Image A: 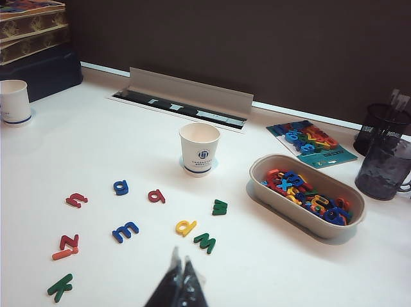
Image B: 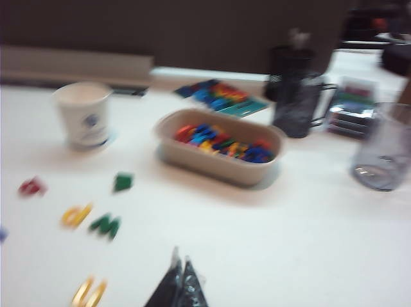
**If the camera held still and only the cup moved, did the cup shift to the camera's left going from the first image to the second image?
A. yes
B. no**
A.

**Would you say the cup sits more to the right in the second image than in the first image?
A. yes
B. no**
B.

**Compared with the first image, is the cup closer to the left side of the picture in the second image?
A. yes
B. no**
A.

